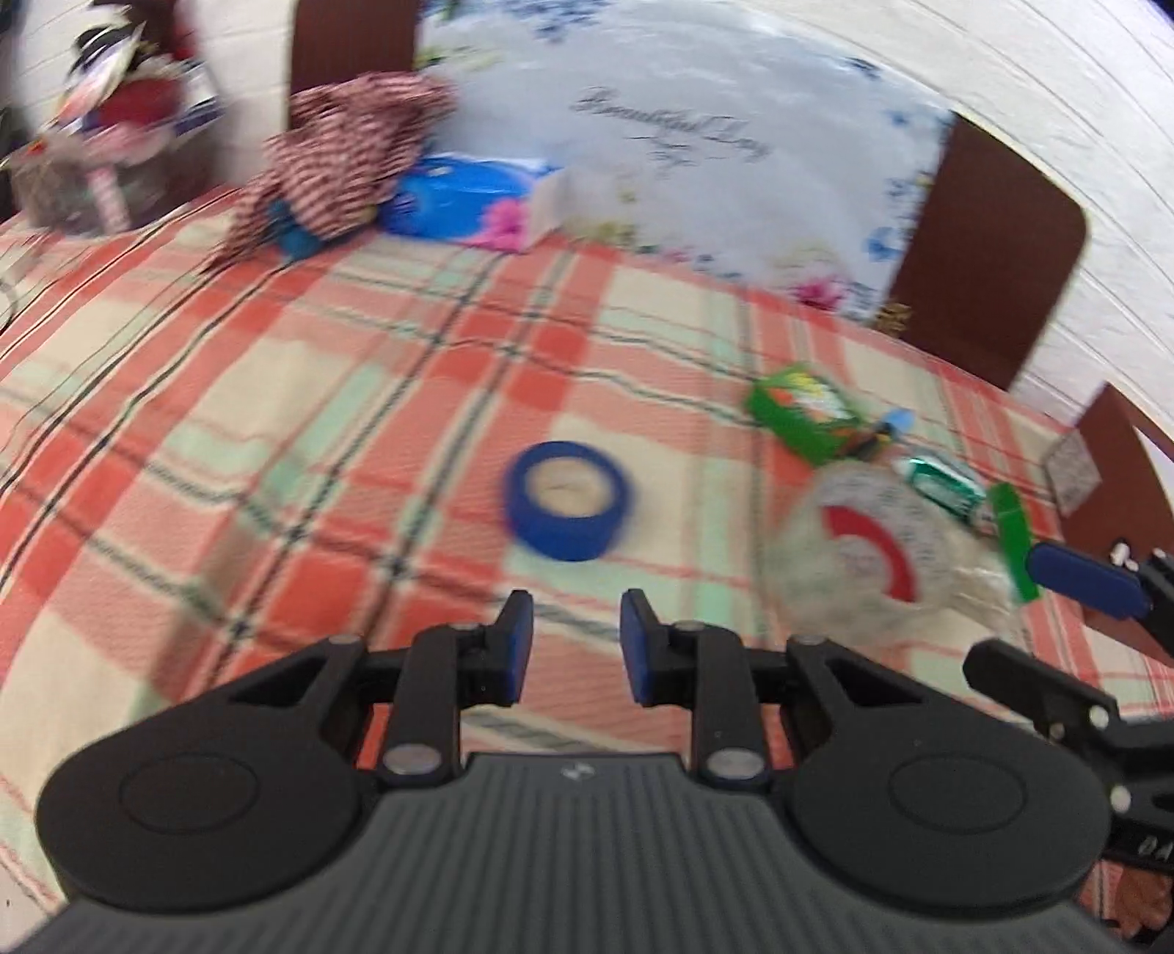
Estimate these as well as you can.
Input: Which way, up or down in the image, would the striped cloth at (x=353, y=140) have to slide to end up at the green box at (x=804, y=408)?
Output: Down.
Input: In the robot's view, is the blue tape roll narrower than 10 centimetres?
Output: Yes.
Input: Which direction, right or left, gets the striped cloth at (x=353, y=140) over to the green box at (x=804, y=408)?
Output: Right.
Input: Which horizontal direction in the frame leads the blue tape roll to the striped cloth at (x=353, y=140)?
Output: Left.
